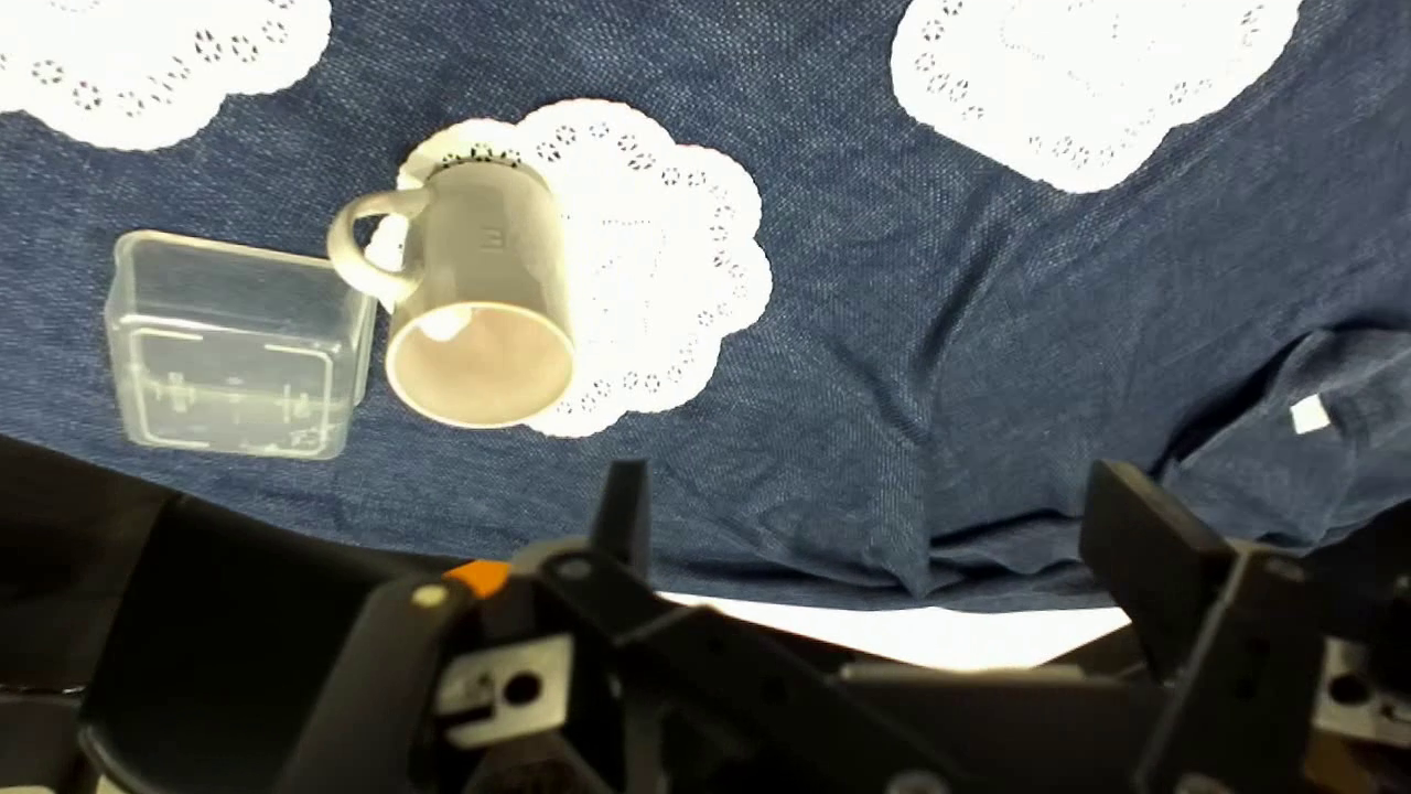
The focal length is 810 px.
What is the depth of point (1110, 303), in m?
0.64
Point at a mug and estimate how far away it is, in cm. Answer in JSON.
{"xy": [472, 296], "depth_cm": 36.1}
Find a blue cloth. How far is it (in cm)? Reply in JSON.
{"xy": [1011, 326], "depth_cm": 63.6}
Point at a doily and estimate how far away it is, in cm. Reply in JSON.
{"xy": [1051, 81], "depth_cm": 47.1}
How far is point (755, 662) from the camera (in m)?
0.09
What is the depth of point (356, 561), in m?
1.18
